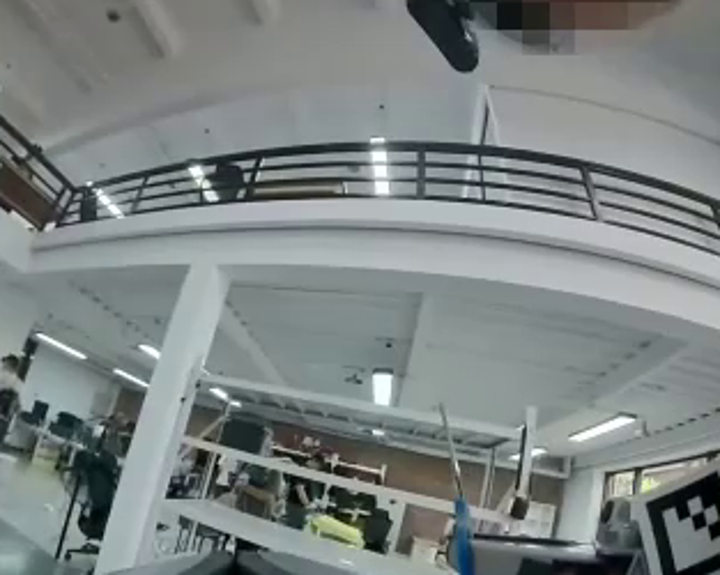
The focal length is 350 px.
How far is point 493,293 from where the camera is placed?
86.96 inches

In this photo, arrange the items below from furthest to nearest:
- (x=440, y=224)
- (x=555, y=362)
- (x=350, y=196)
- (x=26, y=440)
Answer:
(x=26, y=440)
(x=555, y=362)
(x=350, y=196)
(x=440, y=224)

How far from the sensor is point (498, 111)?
3516 mm

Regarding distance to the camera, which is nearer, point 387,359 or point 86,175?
point 387,359

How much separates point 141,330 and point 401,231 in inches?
165.86

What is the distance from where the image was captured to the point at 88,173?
20.867 ft

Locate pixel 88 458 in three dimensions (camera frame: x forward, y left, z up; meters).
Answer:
(1.860, 2.014, -1.262)

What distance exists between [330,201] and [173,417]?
68.39 inches

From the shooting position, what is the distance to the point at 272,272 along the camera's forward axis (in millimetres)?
2358

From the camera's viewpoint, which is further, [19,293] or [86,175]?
[86,175]

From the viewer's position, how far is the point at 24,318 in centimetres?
349.7

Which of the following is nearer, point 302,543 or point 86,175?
point 302,543

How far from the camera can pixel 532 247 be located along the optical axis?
2195 mm

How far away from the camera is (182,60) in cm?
453.1

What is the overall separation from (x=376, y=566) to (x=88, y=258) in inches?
131.80

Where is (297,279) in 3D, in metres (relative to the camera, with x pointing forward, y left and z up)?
(2.391, 0.412, 0.062)

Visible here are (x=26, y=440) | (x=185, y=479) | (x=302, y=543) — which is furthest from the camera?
(x=185, y=479)

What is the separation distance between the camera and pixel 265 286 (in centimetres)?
315.3

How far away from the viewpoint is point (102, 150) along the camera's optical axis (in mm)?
5939

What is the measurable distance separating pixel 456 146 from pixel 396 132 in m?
3.211

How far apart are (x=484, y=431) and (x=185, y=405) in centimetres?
179.1

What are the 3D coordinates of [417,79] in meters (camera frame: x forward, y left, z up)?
(3.838, -0.717, 2.236)

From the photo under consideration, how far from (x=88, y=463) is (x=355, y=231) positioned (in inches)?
103.65
